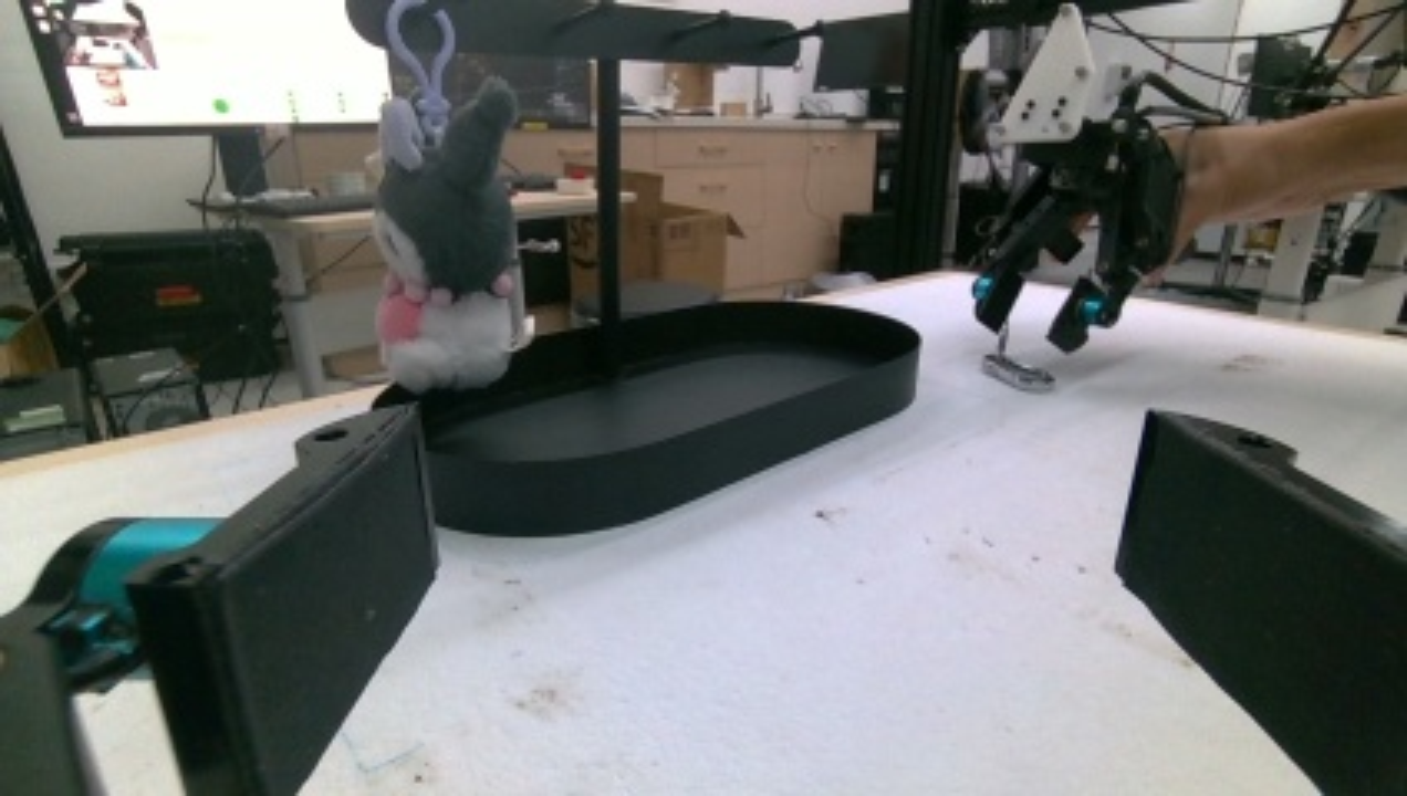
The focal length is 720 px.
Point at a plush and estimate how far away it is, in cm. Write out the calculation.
Pixel: (443, 227)
Edge pixels: (444, 131), (448, 387)
Span in pixels = √((448 − 444)² + (387 − 131)²) = 256 px
Physical span ≈ 10.5 cm
Distance = focal length × physical span / span in pixels = 720 × 10.5 / 256 = 29.5 cm
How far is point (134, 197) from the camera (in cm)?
245.2
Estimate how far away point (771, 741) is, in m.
0.17
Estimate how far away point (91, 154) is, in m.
2.37
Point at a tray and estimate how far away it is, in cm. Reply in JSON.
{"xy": [628, 419], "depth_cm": 36.5}
